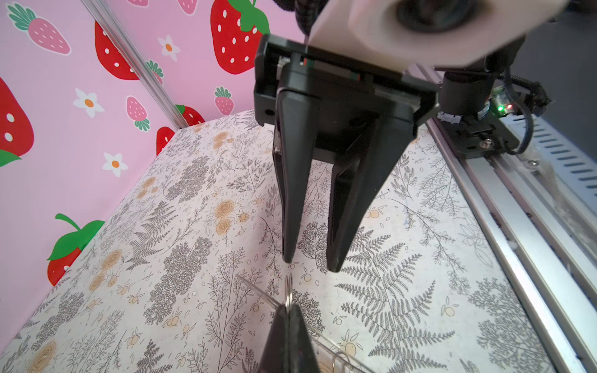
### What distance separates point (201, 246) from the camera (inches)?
about 13.9 in

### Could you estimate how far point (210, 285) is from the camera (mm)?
about 299 mm

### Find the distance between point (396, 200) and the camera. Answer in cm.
about 29.2 cm

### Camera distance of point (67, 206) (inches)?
about 18.5 in

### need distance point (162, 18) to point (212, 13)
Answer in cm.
about 14.6 cm

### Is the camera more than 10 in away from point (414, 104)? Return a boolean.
false

